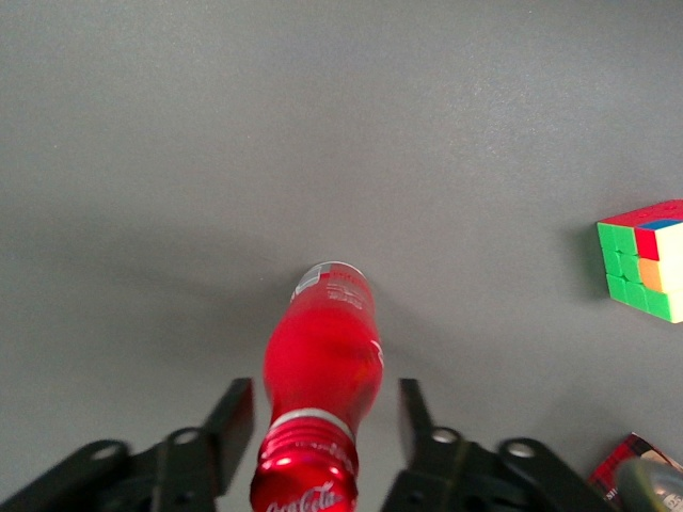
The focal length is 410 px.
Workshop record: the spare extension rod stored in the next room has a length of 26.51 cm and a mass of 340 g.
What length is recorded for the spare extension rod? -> 26.51 cm
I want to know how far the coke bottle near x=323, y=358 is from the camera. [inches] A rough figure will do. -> Close to 6 inches.
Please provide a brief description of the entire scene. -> A red bottle lies between two black gripper fingers above a plain grey surface. A colourful puzzle cube is at the right edge, and a dark red patterned item and a rounded greenish-grey object are partly visible in the lower right corner.
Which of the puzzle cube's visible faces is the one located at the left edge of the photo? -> None of them is, as the puzzle cube is located at the right edge of the photo.
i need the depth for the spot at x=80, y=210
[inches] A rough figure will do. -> 11 inches, roughly.
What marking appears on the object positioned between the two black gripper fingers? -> White Coca-Cola script lettering
